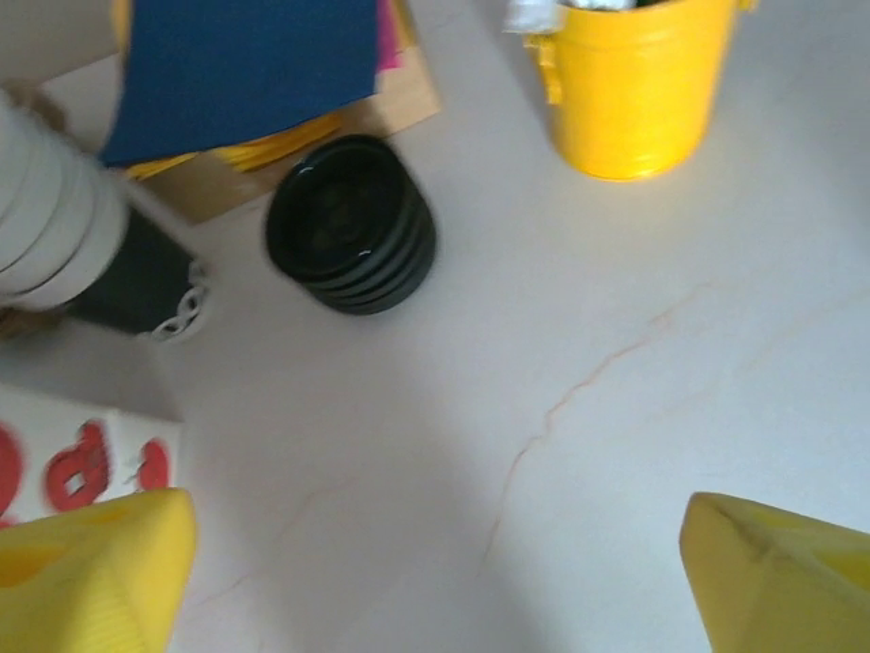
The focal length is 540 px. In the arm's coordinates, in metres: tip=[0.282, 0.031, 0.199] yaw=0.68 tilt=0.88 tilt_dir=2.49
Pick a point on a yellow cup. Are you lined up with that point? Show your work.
Yellow cup: at (632, 89)
Spot straight below the gripper: (541, 532)
Gap right in the image ≈ 0.062 m
Gap up in the image ≈ 0.189 m
Image right, in the arm's axes = (cos(yaw), sin(yaw)) = (cos(0.68), sin(0.68)) = (0.778, 0.629)
Image up, in the arm's axes = (-sin(yaw), cos(yaw)) = (-0.629, 0.778)
Move = gap right × image right + gap up × image up = 0.062 × (0.778, 0.629) + 0.189 × (-0.629, 0.778) = (-0.071, 0.186) m
Target = tip + move = (0.282, 0.031) + (-0.071, 0.186) = (0.211, 0.217) m
Distance to move = √((-0.071)² + 0.186²) = 0.199 m
Lined up (within 0.02 m)? 0.199 ≥ 0.02, so no
